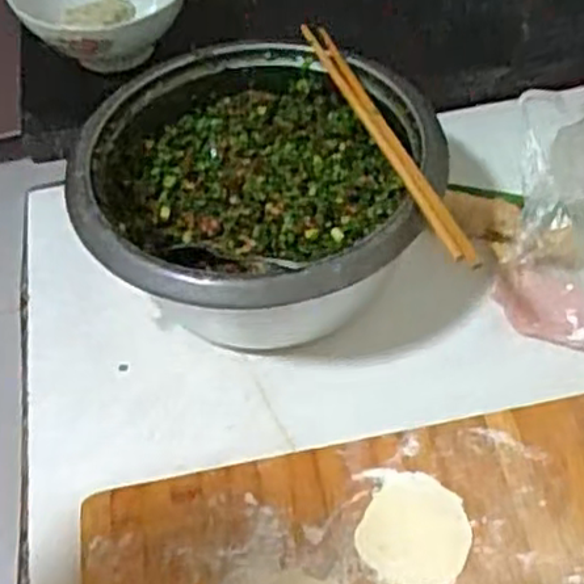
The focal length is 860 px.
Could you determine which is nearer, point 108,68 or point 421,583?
point 421,583

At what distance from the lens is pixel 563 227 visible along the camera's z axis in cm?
64.0

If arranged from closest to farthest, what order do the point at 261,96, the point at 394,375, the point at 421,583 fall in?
1. the point at 421,583
2. the point at 394,375
3. the point at 261,96

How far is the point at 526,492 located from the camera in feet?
1.72

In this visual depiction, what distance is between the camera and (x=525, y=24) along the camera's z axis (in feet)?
3.03

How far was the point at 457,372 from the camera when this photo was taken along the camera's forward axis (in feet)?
2.03

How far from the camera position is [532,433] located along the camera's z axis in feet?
1.79

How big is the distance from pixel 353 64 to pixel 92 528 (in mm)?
387

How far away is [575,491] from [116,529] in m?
0.28

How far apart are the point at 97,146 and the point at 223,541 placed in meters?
0.30

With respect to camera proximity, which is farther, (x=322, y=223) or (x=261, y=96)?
(x=261, y=96)

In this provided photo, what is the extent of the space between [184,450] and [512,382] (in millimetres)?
235

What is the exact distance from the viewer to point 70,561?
1.816ft

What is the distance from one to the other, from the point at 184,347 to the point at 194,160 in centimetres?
14.3

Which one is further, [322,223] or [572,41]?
[572,41]

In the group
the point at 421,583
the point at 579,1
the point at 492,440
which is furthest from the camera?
the point at 579,1

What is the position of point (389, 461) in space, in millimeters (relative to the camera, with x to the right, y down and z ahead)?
(62, 107, 546)

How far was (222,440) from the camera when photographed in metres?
0.59

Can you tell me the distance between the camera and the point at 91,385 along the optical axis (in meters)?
0.65

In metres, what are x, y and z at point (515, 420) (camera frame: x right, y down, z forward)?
(0.145, 0.083, 0.554)

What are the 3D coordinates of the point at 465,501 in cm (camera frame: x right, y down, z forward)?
(10.6, 12.8, 52.6)

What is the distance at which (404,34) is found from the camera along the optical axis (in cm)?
95.7

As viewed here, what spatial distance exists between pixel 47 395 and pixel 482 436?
0.32m
